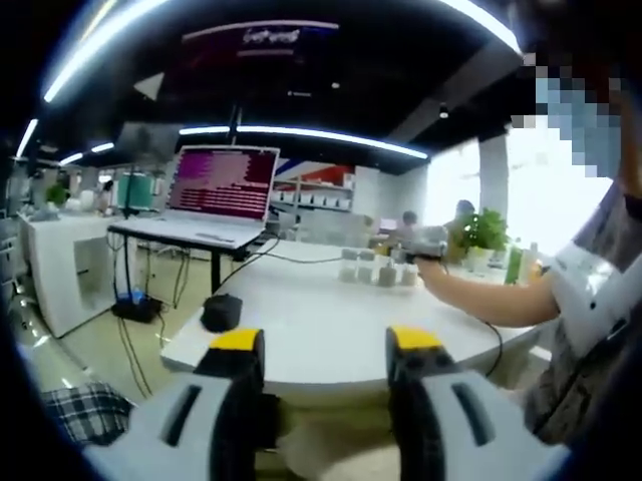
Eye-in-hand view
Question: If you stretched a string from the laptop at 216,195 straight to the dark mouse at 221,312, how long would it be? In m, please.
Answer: About 0.396m apart.

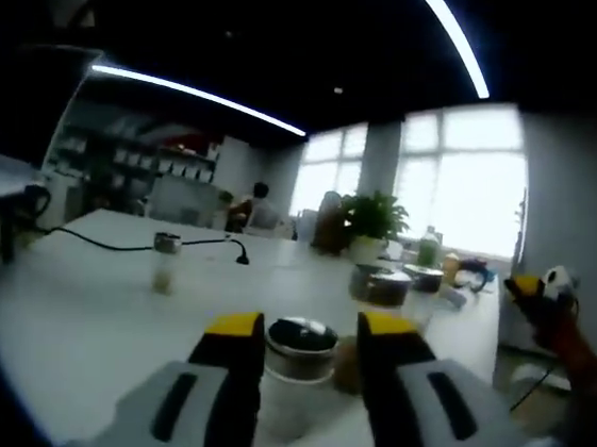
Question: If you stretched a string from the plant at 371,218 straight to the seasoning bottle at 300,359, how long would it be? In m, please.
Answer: About 0.991m apart.

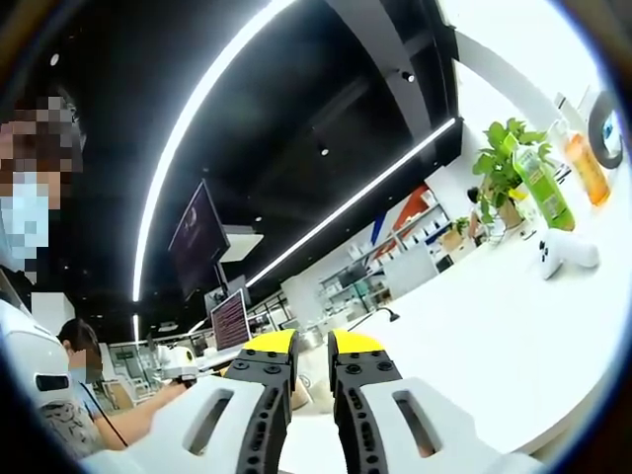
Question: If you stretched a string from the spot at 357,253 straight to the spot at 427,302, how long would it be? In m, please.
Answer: About 4.768m apart.

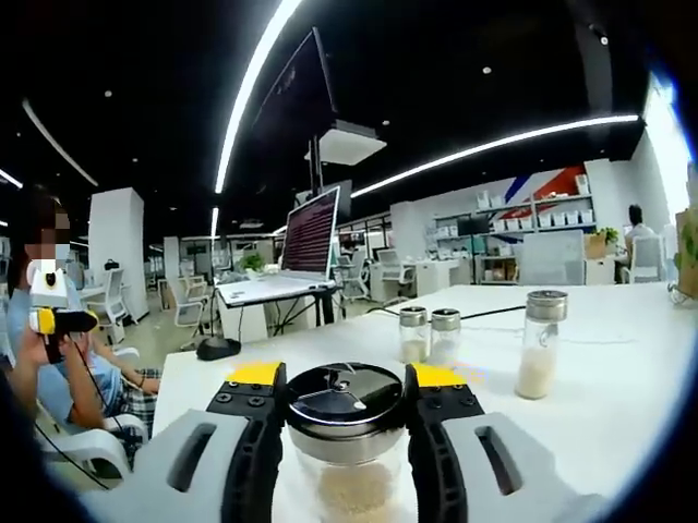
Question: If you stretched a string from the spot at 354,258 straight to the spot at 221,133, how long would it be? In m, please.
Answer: About 2.619m apart.

